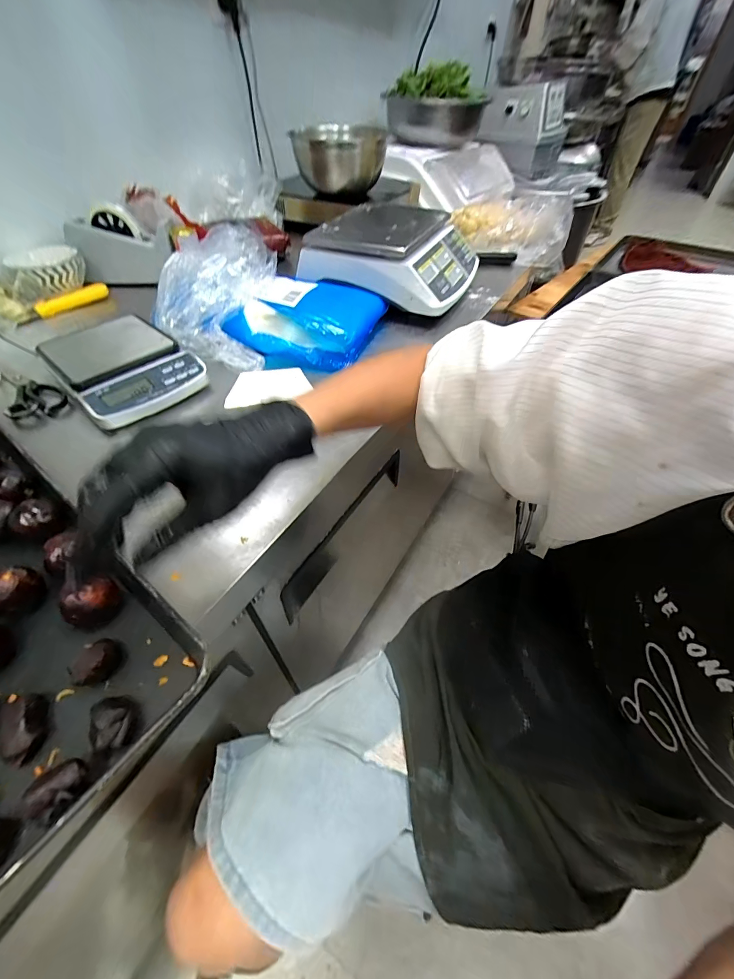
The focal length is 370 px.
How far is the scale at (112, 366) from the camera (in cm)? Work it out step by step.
Opposite edges: (36, 349), (208, 380)
True size ≈ 25.0 cm
Apparent size = √((208 − 36)² + (380 − 349)²) = 175 px
Distance from the camera = focal length × true size / apparent size = 370 × 25.0 / 175 = 52.9 cm
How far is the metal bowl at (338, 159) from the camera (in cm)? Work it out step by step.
Opposite edges: (288, 136), (387, 136)
True size ≈ 25.9 cm
Apparent size = 387 − 288 = 99 px
Distance from the camera = focal length × true size / apparent size = 370 × 25.9 / 99 = 96.8 cm
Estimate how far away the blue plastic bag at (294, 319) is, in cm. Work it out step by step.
Opposite edges: (229, 314), (374, 334)
True size ≈ 24.7 cm
Apparent size = √((374 − 229)² + (334 − 314)²) = 146 px
Distance from the camera = focal length × true size / apparent size = 370 × 24.7 / 146 = 62.6 cm
